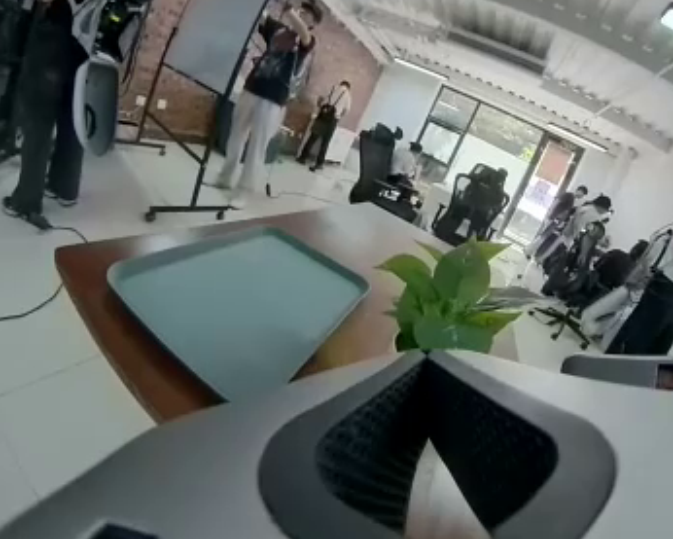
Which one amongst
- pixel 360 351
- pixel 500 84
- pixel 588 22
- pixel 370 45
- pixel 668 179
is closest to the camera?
pixel 360 351

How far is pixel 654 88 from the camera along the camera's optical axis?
1.621 metres

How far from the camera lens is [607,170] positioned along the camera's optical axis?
3.470 meters

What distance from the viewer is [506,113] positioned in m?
3.903

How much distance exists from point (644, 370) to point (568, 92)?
5.008m

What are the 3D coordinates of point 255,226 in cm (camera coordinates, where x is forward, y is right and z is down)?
(58.0, -15.6, -7.8)

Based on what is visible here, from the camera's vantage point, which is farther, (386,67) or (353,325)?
(386,67)

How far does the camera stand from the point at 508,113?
3.886 metres

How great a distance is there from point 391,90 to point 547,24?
133.10 inches

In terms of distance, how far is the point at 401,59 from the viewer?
4.413 metres

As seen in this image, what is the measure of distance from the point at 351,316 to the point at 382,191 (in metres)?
2.492

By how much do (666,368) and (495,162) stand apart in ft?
17.009

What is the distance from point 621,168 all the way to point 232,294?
5.982m

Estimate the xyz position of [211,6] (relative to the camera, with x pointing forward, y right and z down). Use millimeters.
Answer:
(1668, -1077, -1808)

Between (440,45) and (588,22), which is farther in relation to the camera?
(440,45)

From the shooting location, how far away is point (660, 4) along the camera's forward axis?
28.47 inches

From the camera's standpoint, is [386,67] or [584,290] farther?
[386,67]

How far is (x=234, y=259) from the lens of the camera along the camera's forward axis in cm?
48.9

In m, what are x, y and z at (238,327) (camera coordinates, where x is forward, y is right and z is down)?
(0.370, -0.117, 0.071)

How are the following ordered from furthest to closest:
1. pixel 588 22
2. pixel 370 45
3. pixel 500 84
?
1. pixel 370 45
2. pixel 500 84
3. pixel 588 22

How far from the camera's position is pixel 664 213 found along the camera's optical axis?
93.37 inches

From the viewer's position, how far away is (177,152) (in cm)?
289.9

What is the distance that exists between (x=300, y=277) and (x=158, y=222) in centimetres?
170.2
